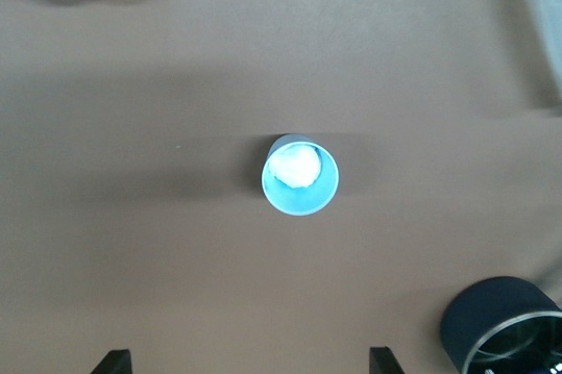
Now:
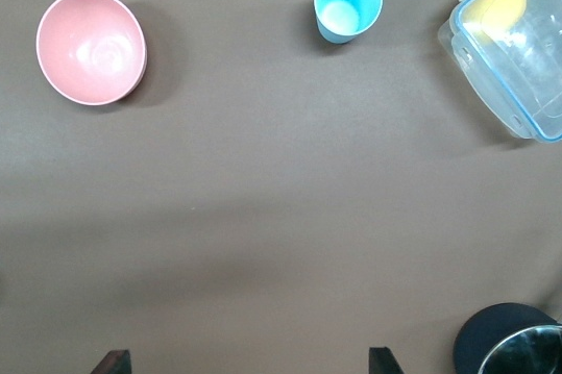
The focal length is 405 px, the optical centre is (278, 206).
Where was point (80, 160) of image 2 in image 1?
[29, 70]
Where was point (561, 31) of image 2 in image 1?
out of view
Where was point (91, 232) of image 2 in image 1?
[46, 163]
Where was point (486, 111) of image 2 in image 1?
[543, 68]
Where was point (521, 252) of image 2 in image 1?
[535, 228]
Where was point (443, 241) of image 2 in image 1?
[459, 209]
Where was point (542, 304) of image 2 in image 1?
[540, 280]
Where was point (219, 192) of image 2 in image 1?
[211, 129]
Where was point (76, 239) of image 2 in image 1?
[27, 169]
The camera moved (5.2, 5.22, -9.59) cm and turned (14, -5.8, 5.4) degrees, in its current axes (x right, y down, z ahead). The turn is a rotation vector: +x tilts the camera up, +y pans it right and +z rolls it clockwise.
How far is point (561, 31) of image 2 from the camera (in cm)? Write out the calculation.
Match in image 1: out of view, so can't triangulate
Depth by eye ≈ 47.6 cm
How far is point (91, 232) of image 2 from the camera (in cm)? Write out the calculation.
Match in image 1: (46, 163)
Lens distortion: small
With the camera's turn undone = (46, 163) rotated by (-14, 5.8, -5.4) degrees = (97, 281)
Shift in y = 281 - 232 = 49 px
Pixels from centre = 281 - 206 = 75 px
Depth = (focal length * move down - pixels from centre * move ahead) / shift = (405 * 5.22 - 75 * (-9.59)) / 49 = (2114.1 - (-719.25)) / 49 = 2833.35 / 49 = 57.8 cm
